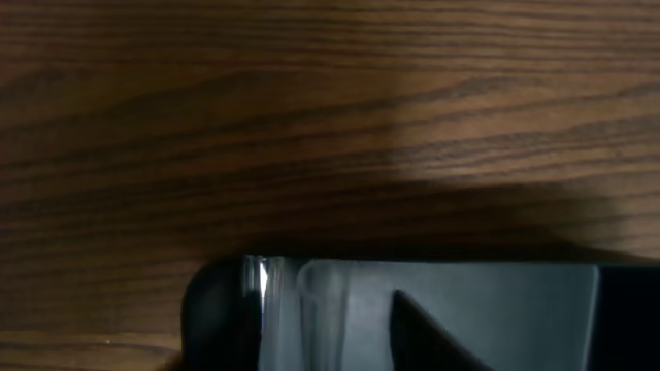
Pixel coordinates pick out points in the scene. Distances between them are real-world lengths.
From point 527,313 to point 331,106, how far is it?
0.435 feet

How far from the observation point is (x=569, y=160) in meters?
0.150

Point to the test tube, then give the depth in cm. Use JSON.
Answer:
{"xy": [281, 322], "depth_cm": 15.1}

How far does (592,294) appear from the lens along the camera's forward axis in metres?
0.155

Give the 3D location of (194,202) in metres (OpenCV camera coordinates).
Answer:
(-0.058, 0.007, 0.150)

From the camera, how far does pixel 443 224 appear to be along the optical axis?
15.2 centimetres

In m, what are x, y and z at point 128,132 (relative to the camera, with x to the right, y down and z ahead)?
(-0.086, -0.024, 0.147)

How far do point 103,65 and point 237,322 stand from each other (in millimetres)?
127

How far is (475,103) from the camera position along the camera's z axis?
14.7 cm

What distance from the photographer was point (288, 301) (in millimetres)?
150

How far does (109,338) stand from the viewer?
0.157 m

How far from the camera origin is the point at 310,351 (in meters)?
0.153

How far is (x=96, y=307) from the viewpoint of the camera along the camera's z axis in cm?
15.5

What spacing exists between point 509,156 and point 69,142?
0.197 m

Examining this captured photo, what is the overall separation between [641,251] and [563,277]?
39mm
